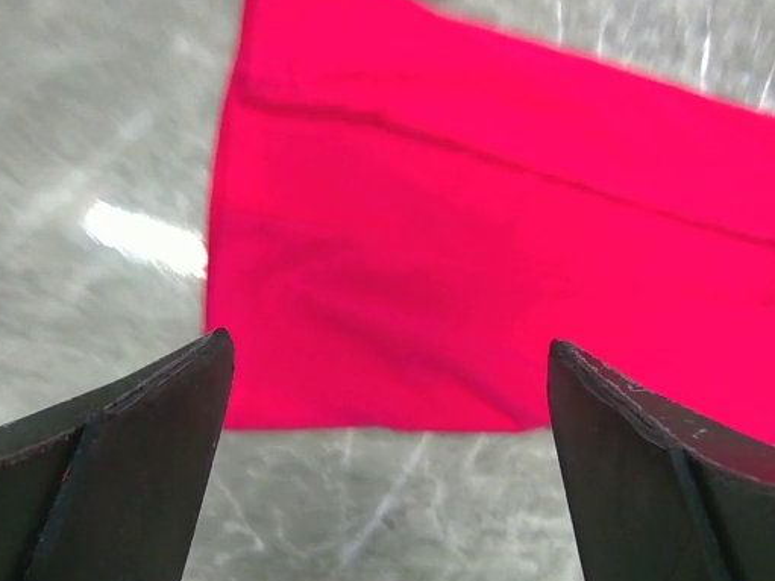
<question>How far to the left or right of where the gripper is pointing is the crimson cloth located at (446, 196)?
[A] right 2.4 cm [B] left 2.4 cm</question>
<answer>A</answer>
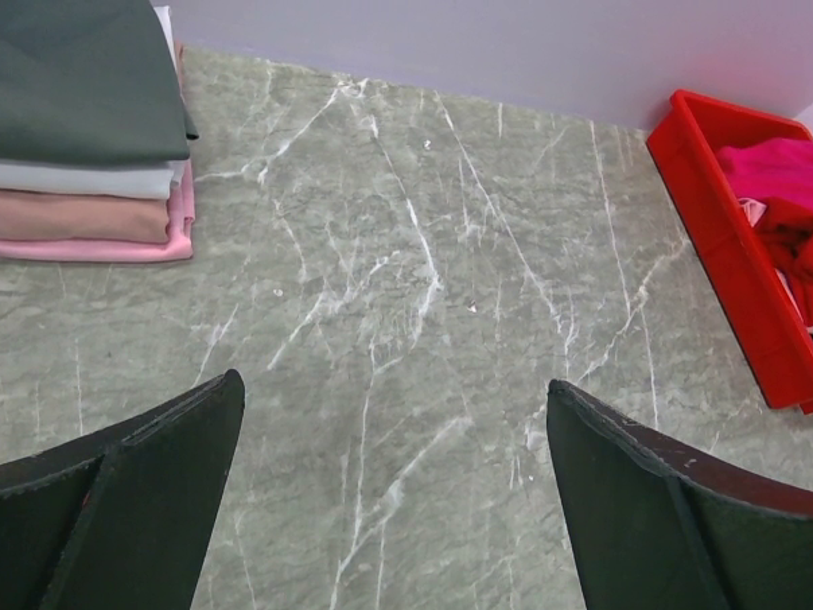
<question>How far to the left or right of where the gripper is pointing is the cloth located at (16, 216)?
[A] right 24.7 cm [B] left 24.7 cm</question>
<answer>B</answer>
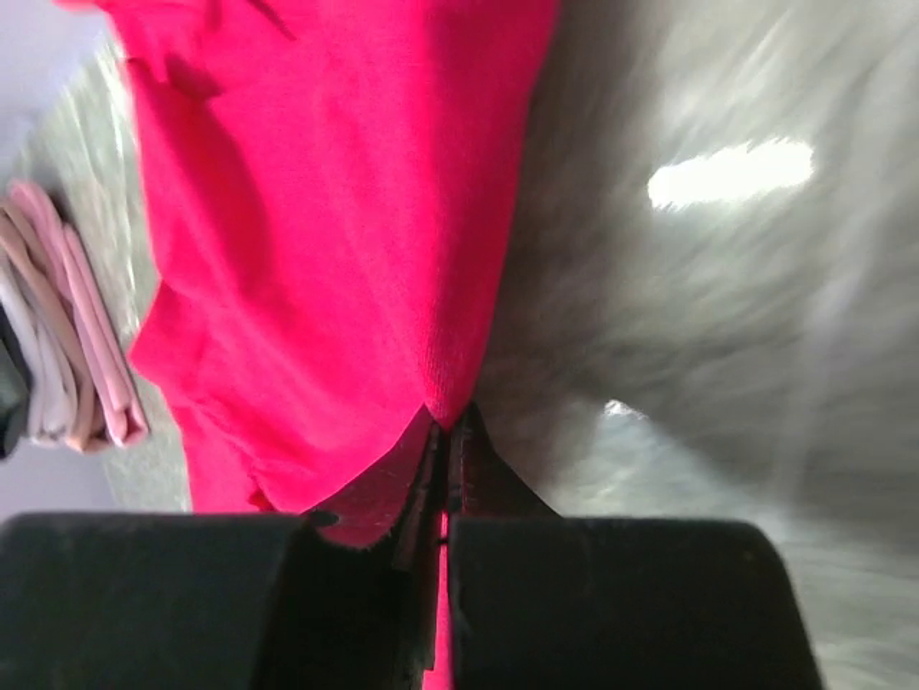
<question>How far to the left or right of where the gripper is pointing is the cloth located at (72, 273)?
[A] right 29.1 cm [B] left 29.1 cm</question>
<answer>B</answer>
